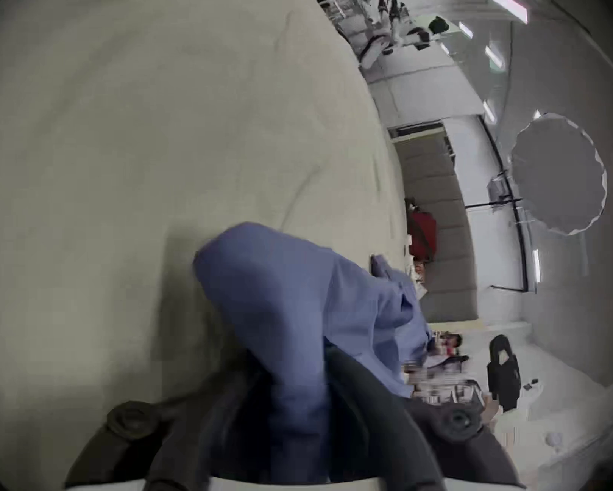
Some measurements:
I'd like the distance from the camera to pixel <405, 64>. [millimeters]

2351 millimeters

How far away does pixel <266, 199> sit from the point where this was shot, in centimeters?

11 centimeters

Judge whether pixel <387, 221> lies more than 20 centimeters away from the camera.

Yep

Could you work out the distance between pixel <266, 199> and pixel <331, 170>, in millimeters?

113 millimeters

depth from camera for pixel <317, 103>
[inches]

8 inches

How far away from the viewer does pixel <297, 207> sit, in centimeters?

14 centimeters

